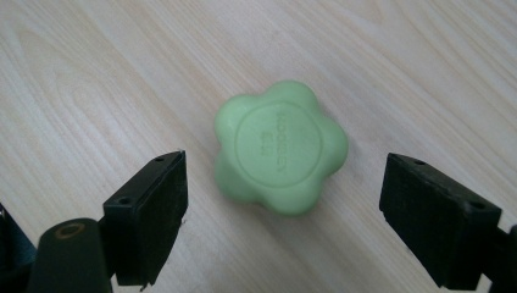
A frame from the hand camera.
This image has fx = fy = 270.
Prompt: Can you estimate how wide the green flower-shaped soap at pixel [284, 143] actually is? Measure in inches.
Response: 2.3 in wide.

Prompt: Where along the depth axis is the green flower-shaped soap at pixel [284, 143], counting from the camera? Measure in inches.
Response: 4.7 in, roughly.

